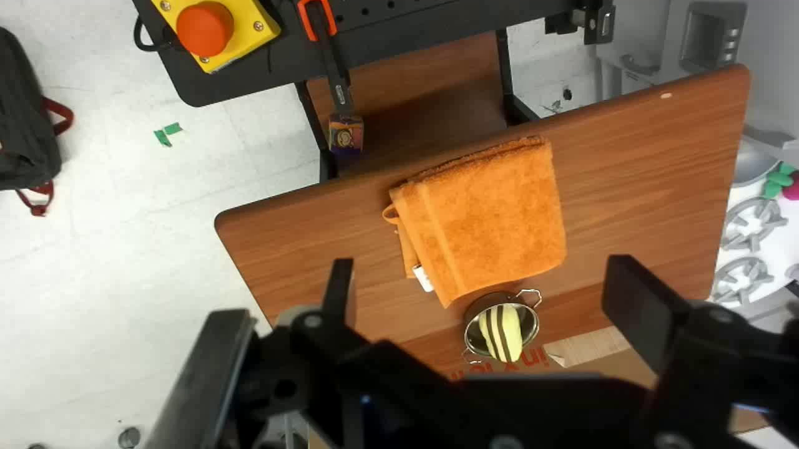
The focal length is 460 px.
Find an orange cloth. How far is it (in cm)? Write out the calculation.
Pixel: (490, 225)
Endpoints: (402, 250), (559, 194)
Apparent size = sqrt((559 - 402)^2 + (250 - 194)^2) = 167 px
Real size ≈ 19.4 cm
Distance = focal length * real size / apparent size = 460 * 19.4 / 167 = 53.4 cm
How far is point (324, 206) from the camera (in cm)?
52.2
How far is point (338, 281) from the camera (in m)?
0.140
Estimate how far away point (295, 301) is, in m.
0.596
